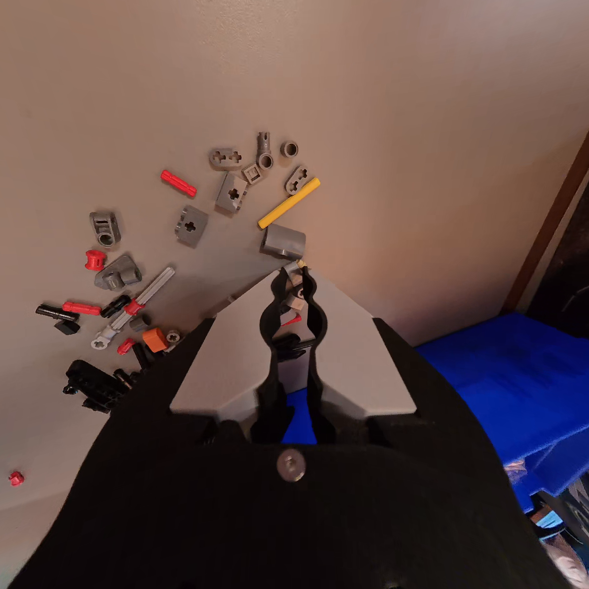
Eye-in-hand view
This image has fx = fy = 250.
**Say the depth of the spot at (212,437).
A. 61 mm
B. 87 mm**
A

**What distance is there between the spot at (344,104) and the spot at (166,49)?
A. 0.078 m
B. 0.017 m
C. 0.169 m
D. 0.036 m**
A

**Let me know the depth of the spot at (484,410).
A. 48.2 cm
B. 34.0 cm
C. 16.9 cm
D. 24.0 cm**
C

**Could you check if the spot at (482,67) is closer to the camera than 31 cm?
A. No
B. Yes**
B

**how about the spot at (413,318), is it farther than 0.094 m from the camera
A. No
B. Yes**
B

